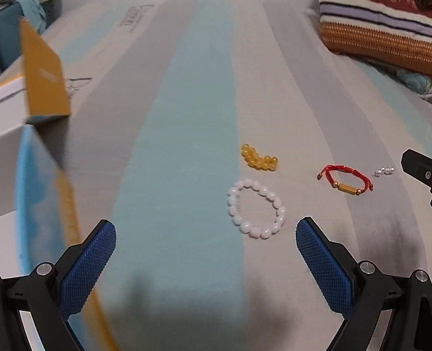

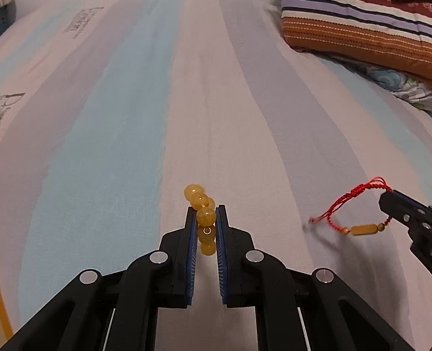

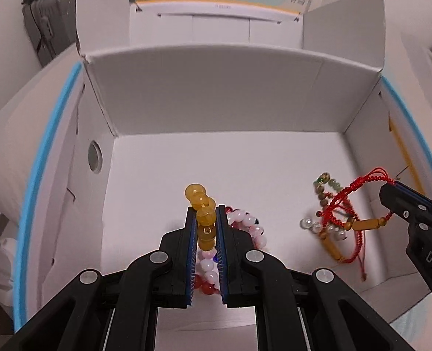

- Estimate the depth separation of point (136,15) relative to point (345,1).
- about 9.0 centimeters
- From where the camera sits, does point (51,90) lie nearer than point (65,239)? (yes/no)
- no
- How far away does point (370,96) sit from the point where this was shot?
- about 22.7 centimeters
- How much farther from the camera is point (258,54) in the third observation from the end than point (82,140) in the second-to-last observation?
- 26.7 centimeters
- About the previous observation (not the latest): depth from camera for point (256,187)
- about 25.6 centimeters
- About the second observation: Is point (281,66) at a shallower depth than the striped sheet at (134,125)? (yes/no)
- no
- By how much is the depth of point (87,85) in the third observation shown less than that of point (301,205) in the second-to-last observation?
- 7.3 centimeters
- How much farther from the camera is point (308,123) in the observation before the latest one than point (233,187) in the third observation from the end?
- 7.9 centimeters
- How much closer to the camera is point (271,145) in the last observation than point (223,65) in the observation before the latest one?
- 17.6 centimeters
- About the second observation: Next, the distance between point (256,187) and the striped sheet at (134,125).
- about 18.7 centimeters
